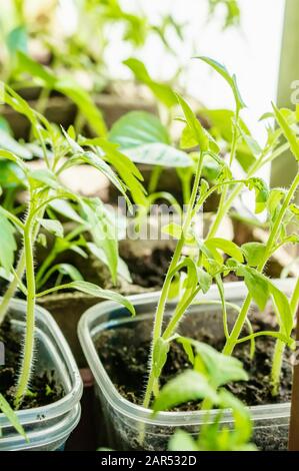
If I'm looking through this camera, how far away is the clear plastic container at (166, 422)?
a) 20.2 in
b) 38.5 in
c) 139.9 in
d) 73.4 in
a) 20.2 in
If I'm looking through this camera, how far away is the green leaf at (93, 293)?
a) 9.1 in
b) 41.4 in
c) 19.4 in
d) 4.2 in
c) 19.4 in
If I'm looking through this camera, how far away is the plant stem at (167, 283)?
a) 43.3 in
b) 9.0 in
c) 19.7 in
c) 19.7 in
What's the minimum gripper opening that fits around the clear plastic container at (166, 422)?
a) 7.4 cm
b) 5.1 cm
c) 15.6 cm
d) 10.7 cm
d) 10.7 cm
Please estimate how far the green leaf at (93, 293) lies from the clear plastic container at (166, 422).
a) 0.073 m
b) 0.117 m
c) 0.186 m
a) 0.073 m
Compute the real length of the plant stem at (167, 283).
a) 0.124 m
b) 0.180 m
a) 0.124 m
